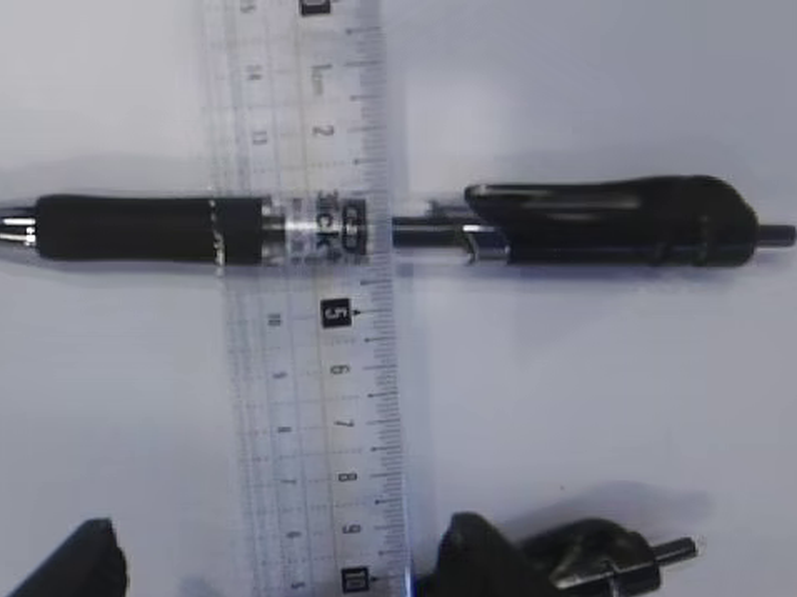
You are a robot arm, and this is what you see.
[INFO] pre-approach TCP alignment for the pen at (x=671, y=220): right 6.9 cm / up 3.8 cm
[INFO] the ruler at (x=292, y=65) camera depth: 13.4 cm
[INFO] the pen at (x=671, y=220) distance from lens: 14.1 cm
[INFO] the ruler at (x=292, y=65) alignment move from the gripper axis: right 0.4 cm / up 6.3 cm
